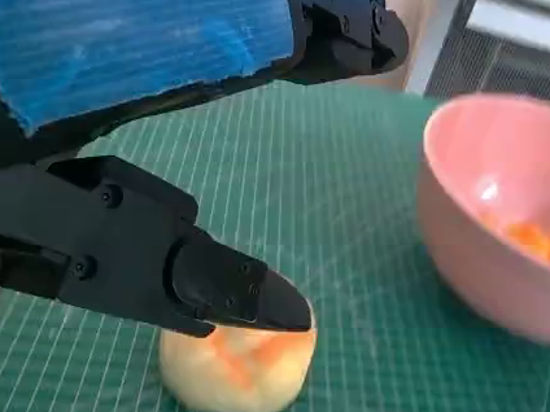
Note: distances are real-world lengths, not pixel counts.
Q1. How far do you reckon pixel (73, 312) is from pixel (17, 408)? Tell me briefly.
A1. Straight line: 6 cm.

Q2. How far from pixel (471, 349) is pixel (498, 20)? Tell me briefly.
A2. Around 87 cm.

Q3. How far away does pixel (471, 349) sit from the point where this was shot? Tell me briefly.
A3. Close to 31 cm.

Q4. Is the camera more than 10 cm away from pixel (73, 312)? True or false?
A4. true

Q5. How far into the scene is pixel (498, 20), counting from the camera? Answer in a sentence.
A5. Its depth is about 97 cm.

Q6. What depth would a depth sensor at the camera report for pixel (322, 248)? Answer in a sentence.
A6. It's 36 cm away.

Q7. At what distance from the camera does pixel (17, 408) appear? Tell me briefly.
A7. About 24 cm.

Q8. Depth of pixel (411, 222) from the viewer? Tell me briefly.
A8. Estimated at 40 cm.

